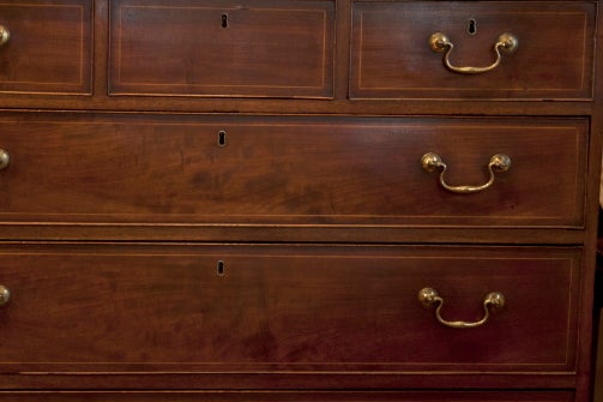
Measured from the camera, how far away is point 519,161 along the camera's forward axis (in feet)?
5.74

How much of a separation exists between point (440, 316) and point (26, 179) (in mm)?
663

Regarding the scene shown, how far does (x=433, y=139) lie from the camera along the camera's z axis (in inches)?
68.3

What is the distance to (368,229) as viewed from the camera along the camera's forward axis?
173 centimetres

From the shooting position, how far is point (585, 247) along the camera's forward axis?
1.77 meters

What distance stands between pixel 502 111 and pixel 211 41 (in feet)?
1.48

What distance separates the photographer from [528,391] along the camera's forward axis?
1786 millimetres

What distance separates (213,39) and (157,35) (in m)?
0.08

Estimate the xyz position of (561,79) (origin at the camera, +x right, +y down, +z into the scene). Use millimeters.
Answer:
(391, -181, 1742)

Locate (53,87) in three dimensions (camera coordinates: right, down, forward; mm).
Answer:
(-364, -167, 1662)

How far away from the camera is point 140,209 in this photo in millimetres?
1693

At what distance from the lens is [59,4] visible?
166 centimetres

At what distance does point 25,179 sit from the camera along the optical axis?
1.67 metres

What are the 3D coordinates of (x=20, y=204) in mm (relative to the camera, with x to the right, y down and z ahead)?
(-417, 5, 1669)

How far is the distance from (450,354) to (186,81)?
586 millimetres

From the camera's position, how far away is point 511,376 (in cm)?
178

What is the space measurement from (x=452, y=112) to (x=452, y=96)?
0.02 metres

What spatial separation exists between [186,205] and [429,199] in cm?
37
